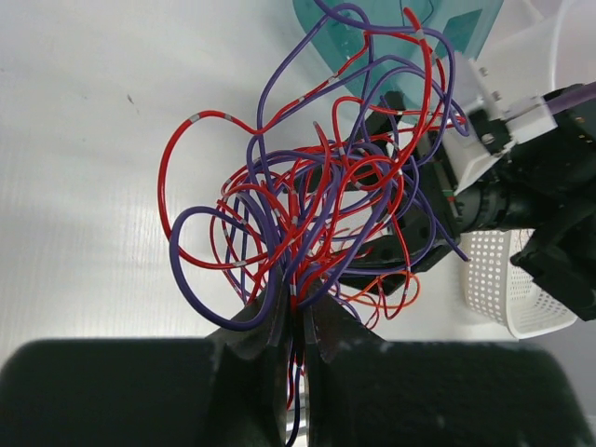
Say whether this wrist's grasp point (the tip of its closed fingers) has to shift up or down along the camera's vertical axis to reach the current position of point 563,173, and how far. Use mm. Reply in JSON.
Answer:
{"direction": "up", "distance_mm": 53}

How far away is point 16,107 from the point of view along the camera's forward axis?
260 millimetres

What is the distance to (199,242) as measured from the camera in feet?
1.133

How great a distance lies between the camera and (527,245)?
288 millimetres

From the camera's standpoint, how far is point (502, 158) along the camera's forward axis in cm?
26.5

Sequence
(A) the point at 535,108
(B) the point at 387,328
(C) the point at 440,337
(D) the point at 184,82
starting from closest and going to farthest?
1. (A) the point at 535,108
2. (D) the point at 184,82
3. (B) the point at 387,328
4. (C) the point at 440,337

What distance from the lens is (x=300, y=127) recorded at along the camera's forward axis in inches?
16.03

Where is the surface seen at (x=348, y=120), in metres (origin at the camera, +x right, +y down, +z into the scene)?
(0.060, -0.134, 0.450)

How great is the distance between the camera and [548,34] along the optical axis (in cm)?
46.1

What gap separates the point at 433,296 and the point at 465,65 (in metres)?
0.432

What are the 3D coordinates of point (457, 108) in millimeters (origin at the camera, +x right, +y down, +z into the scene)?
(84, -65, 195)

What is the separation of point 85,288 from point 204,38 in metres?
0.244

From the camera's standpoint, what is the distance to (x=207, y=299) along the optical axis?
35.3 cm

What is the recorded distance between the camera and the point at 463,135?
8.03 inches

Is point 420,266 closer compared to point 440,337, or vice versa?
point 420,266

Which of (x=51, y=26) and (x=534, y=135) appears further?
(x=51, y=26)

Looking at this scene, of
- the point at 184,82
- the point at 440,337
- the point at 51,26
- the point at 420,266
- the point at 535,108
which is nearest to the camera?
the point at 535,108

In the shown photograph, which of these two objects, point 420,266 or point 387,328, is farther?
point 387,328

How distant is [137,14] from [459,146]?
28.0 cm

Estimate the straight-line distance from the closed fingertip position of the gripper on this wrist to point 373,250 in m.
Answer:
0.116

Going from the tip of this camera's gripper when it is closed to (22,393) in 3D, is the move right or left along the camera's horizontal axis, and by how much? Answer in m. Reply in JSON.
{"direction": "left", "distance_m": 0.022}

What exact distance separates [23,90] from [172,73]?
113 mm

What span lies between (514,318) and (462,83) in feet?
2.003

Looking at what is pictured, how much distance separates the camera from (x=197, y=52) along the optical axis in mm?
335

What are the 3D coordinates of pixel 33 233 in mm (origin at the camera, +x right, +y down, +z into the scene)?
(-199, 3, 269)

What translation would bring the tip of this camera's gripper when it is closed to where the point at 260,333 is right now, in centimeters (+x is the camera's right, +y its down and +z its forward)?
(-0.7, 0.5, -7.1)

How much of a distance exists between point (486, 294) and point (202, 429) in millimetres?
634
